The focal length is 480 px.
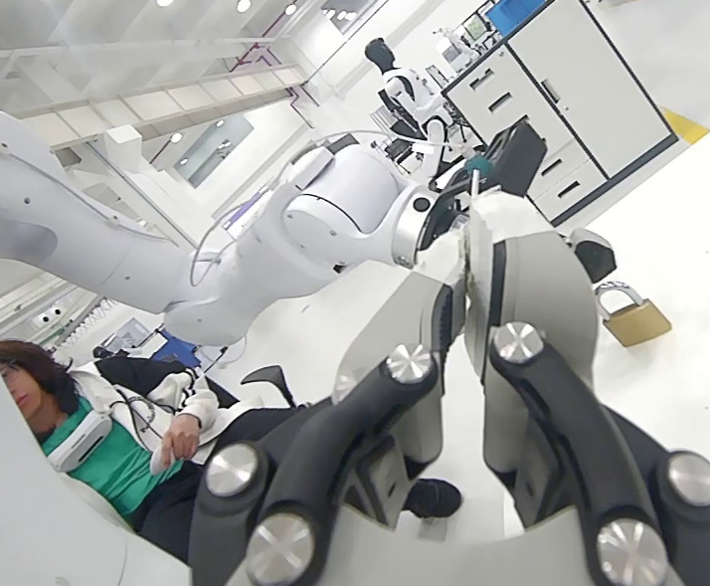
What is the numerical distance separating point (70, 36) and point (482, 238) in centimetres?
524.6

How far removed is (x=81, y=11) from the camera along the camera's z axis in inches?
157.70

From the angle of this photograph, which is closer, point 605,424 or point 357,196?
point 605,424

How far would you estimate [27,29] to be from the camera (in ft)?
12.476

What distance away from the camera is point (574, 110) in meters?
1.739

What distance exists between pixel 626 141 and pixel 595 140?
13.1 centimetres

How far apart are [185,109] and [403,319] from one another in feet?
19.760

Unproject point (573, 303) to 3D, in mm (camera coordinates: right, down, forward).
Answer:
(42, 2, 87)

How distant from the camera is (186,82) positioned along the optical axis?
5579 mm

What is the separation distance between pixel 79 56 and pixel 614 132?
4.631 meters

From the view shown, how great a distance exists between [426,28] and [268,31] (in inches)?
77.33

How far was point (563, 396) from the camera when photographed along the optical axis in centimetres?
7.5

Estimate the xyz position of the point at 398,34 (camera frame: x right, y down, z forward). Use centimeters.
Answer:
(50.1, -308.7, 534.0)

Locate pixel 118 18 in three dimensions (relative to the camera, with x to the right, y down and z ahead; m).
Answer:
(-2.174, -2.507, 4.371)

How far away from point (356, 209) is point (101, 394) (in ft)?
4.916

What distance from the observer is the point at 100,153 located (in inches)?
191.82

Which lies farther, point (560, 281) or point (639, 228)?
point (639, 228)

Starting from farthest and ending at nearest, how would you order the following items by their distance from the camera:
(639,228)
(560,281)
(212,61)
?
(212,61) > (639,228) > (560,281)

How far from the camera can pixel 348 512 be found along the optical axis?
0.230 ft

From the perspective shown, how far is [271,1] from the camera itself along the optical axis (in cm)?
559.4

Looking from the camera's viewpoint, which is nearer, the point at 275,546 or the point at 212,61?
the point at 275,546

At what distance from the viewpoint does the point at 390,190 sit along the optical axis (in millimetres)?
401

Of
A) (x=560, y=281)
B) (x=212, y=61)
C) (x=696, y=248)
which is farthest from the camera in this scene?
(x=212, y=61)
